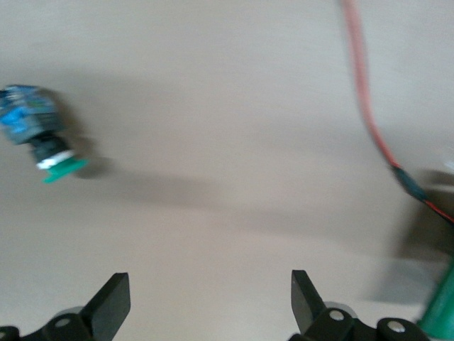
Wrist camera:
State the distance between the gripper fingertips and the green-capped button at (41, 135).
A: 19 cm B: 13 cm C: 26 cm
A
